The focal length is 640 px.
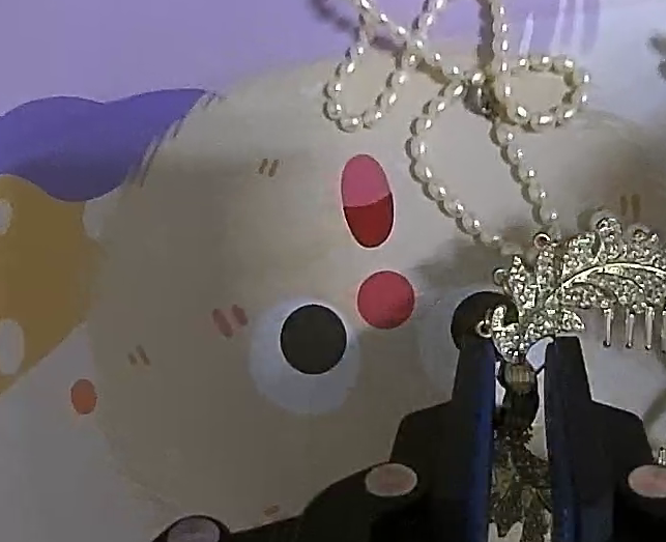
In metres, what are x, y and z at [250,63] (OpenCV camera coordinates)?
(-0.027, -0.062, 0.187)

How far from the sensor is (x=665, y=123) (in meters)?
0.152

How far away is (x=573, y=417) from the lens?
0.091 m

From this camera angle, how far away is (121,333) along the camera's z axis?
0.183m

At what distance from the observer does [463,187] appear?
0.164 meters

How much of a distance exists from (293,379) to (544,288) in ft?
0.238

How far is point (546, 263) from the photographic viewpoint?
0.127 metres

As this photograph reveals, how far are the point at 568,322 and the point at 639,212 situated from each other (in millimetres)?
51

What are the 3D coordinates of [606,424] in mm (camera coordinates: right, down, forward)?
(40, 24, 88)

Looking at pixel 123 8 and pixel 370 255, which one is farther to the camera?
pixel 123 8

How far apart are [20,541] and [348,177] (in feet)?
0.534

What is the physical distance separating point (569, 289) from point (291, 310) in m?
0.076

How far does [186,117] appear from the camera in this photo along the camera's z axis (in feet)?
0.622

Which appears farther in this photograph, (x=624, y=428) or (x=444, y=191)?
(x=444, y=191)

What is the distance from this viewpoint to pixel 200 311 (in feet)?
0.581

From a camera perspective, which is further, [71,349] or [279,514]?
[71,349]

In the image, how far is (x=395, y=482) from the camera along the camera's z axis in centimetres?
8.4
